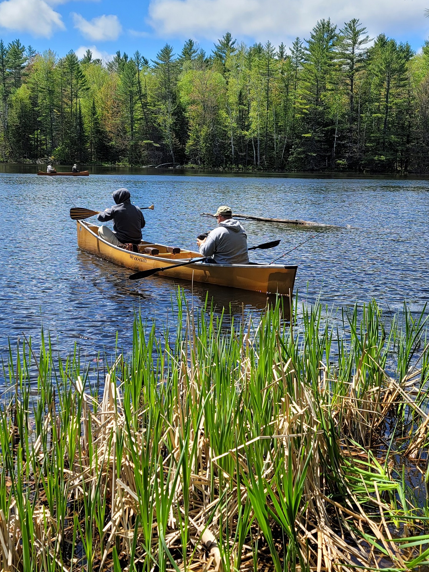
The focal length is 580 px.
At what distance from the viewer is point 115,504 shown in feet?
10.9

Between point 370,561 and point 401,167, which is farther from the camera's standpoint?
point 401,167

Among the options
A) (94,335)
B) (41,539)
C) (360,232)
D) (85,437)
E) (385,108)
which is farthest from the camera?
(385,108)

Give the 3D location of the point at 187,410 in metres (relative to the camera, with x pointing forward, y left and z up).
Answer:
(3.90, 0.18, -0.84)

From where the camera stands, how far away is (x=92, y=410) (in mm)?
4842

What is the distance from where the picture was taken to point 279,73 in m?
79.1

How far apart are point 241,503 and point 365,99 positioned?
78.9m

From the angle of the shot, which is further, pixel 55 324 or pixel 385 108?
pixel 385 108

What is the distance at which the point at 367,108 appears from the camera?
245 ft

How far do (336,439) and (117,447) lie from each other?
1.49 metres

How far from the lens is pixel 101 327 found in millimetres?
9456

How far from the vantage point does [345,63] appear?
247 feet

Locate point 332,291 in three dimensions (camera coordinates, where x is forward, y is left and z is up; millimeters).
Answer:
(11990, -2458, -108)

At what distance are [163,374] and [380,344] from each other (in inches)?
122

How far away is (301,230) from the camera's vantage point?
2250 centimetres

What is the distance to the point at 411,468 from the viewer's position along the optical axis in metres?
4.64

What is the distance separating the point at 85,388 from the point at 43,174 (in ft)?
176

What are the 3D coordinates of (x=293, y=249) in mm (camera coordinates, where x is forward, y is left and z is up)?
(16579, -2256, 1061)

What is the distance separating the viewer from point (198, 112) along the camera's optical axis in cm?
7776

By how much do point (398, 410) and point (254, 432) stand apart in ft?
7.80

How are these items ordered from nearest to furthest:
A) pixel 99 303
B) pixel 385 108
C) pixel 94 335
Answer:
pixel 94 335 → pixel 99 303 → pixel 385 108

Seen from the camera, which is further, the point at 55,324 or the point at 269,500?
the point at 55,324

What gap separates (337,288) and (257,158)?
67918mm
